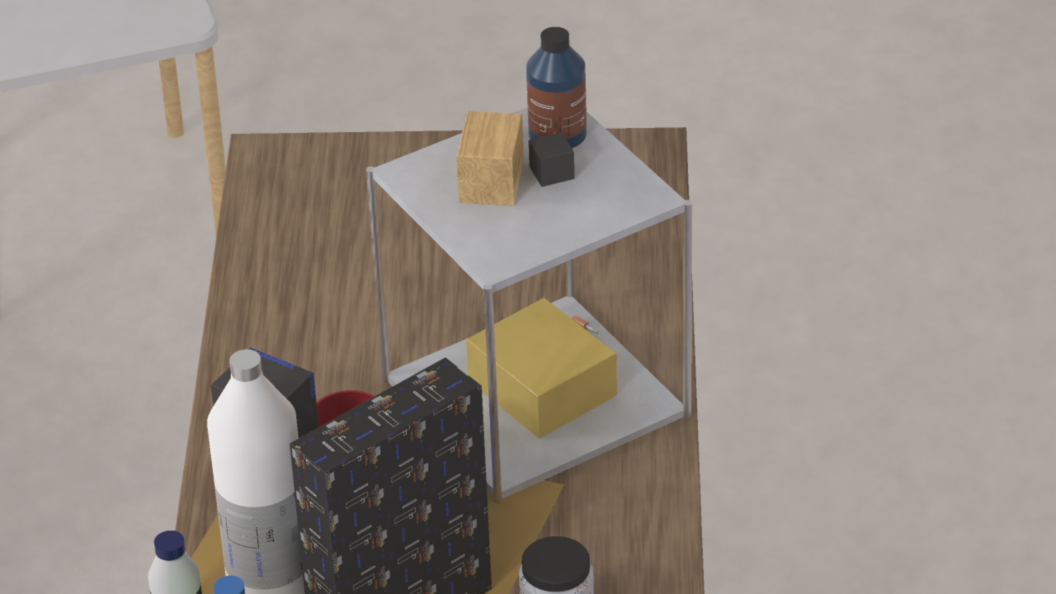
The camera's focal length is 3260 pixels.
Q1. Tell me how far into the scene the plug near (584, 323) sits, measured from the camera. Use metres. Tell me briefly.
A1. Roughly 3.66 meters.

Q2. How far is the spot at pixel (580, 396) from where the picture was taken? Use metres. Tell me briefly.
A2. Depth: 3.53 meters.

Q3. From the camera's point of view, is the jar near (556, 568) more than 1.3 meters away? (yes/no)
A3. Yes.

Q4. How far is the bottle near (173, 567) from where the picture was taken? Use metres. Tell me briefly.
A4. About 3.22 meters from the camera.

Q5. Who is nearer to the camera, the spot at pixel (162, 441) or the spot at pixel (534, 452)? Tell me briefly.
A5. Looks like the spot at pixel (534, 452).

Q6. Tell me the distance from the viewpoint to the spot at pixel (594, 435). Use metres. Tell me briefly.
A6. The depth is 3.53 meters.

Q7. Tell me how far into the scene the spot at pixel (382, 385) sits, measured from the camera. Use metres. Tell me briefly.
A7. Somewhere near 3.62 meters.

